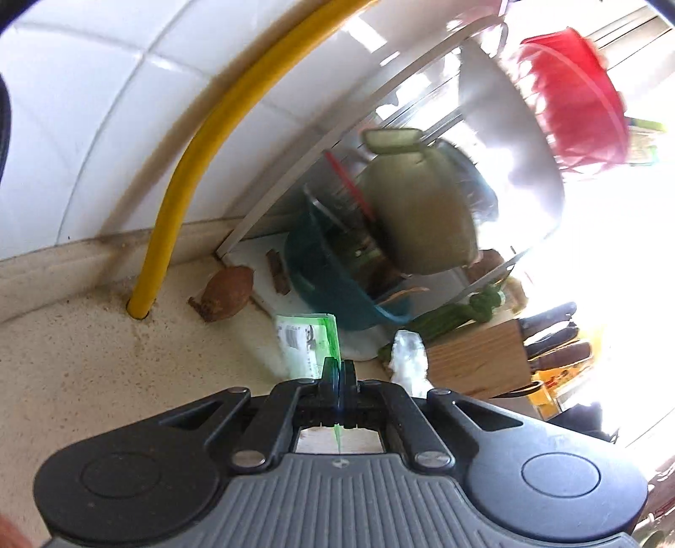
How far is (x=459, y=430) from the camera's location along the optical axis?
0.231ft

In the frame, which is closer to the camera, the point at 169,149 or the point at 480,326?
the point at 169,149

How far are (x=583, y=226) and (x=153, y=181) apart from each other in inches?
27.32

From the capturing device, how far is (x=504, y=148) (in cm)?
34.0

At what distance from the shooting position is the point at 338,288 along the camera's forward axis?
13.89 inches

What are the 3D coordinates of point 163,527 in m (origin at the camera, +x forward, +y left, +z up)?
(0.036, 0.030, -0.040)

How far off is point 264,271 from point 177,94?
245 millimetres

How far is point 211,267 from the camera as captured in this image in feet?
0.98

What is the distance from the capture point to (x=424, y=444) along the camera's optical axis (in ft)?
0.21

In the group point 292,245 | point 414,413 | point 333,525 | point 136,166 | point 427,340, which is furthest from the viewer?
point 427,340

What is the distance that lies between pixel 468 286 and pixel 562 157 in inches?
9.90

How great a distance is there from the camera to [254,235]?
14.19 inches

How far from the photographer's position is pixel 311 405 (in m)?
0.09

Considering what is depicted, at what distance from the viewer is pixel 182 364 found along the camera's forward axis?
212 mm

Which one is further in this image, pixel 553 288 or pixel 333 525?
pixel 553 288

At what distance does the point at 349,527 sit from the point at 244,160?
0.24 metres

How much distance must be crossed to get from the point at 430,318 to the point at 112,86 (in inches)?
17.68

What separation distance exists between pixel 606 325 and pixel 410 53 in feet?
1.89

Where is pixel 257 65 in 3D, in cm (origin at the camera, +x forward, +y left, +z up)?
(12.8, 4.1, 11.5)

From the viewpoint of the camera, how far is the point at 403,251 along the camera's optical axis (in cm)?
34.9

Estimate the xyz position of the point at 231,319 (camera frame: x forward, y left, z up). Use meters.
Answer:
(0.284, 0.101, -0.028)

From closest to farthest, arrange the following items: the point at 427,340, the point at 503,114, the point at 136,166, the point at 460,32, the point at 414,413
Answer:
the point at 414,413 < the point at 136,166 < the point at 460,32 < the point at 503,114 < the point at 427,340

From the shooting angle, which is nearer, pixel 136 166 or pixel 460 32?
pixel 136 166
